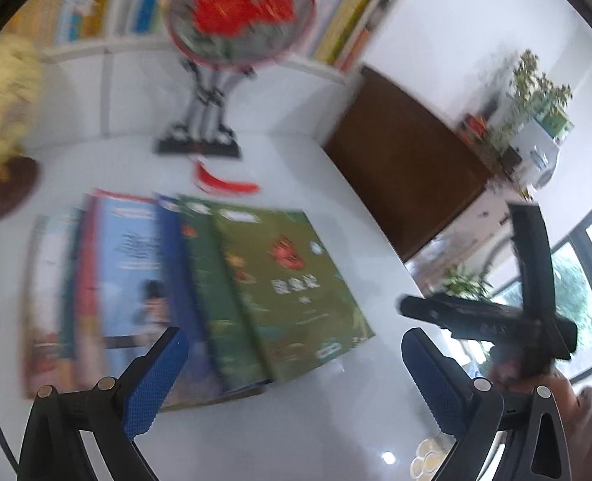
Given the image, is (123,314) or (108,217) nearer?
(123,314)

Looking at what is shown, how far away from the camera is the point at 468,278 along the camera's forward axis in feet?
4.567

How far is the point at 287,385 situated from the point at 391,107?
1.715 ft

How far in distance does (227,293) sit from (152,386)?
17.4cm

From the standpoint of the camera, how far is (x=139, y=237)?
0.728ft

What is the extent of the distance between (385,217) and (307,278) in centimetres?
27.4

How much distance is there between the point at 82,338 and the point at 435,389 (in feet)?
0.745

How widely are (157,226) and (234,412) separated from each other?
0.665ft

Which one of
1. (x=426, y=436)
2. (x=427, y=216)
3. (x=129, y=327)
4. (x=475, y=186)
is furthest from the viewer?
(x=427, y=216)

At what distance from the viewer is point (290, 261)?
32.4 centimetres

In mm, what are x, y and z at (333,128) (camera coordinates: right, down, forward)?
(96, -286, 608)

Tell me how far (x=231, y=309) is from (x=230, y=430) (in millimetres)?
121

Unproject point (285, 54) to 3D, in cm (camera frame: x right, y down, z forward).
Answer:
(-1.5, -27.9, 30.9)

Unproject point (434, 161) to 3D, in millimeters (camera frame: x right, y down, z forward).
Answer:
(249, -145, 401)

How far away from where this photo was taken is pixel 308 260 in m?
0.344

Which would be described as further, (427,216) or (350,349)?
(427,216)

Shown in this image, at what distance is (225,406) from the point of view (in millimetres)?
200

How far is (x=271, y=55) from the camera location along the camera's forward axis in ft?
1.006

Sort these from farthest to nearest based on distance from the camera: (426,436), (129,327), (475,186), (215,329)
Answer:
1. (475,186)
2. (426,436)
3. (215,329)
4. (129,327)

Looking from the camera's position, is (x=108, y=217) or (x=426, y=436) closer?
(x=108, y=217)

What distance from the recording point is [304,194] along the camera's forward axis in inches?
17.61

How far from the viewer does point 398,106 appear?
17.24 inches

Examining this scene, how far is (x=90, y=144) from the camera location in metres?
0.315
